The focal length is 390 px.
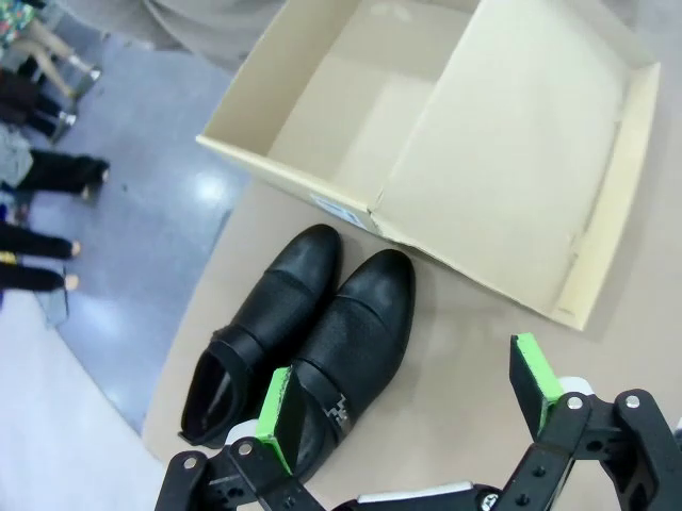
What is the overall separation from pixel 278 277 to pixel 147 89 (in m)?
2.229

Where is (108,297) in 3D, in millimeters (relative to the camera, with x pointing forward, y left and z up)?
(1842, 1279, -195)

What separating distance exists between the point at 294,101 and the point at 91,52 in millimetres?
3313

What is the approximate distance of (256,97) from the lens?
0.414 metres

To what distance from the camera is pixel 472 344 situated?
37.2 cm

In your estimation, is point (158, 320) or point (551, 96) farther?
point (158, 320)

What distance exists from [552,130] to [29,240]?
7.802 feet

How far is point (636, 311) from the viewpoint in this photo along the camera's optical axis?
1.041ft

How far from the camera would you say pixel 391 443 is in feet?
1.253

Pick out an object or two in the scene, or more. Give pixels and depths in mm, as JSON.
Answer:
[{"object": "shoes", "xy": [310, 341], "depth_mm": 361}]

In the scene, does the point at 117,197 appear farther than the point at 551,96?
Yes

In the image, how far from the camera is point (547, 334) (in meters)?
0.348

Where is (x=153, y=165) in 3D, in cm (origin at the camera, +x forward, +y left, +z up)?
(184.4, 99.9, 51.1)

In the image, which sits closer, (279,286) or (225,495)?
(225,495)

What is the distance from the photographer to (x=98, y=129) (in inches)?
84.41

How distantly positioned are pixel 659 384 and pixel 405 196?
33.8 centimetres

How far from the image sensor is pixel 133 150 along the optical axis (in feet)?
6.358

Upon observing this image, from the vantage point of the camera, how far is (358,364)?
1.152ft
